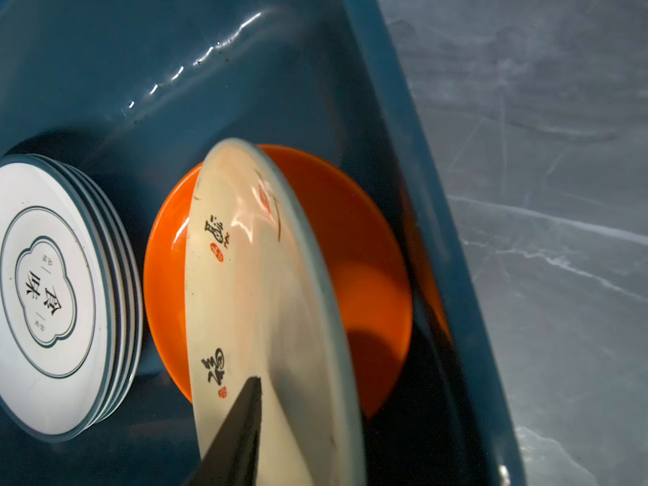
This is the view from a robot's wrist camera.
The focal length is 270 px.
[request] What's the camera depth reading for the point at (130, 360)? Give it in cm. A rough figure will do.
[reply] about 16 centimeters
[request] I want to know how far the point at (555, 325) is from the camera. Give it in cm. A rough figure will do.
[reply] about 13 centimeters
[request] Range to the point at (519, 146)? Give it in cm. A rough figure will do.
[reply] about 13 centimeters
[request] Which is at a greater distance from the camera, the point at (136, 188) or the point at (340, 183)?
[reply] the point at (136, 188)
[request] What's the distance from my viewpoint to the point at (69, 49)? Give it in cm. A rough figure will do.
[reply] about 13 centimeters
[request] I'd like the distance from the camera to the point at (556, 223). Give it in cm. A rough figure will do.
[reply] about 13 centimeters
